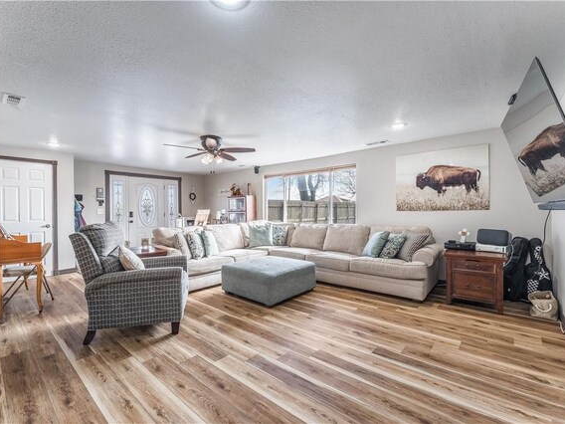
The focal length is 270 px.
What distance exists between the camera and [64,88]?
2297 mm

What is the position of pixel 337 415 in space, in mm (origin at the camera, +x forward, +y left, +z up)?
(1517, -304, -1129)

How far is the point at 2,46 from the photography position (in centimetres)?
170

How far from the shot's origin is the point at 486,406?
1601 mm

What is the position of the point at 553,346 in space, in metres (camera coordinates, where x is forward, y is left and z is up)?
(2.27, -2.20, -1.10)

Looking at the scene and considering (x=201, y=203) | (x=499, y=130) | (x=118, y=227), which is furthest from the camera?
(x=201, y=203)

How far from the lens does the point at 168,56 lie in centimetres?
187

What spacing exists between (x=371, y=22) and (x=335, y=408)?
2.22 meters

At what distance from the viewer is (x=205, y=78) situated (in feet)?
7.19

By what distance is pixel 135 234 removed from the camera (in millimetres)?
6616

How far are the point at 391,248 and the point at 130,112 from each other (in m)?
3.67

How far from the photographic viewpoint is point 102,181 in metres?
6.05

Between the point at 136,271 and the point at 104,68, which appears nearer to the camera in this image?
the point at 104,68

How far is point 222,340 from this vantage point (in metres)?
2.36

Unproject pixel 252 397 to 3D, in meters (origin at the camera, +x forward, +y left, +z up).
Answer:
(1.65, 0.19, -1.13)

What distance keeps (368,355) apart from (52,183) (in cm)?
566

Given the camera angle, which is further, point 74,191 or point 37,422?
point 74,191

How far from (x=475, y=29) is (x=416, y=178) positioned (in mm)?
2877

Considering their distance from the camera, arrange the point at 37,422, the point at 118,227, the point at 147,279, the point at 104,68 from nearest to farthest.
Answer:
the point at 37,422 < the point at 104,68 < the point at 147,279 < the point at 118,227

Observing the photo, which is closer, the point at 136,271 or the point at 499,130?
the point at 136,271

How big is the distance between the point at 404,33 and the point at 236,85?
1.31 m

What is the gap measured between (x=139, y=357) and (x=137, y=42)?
2242 millimetres

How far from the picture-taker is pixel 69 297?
3.56 m
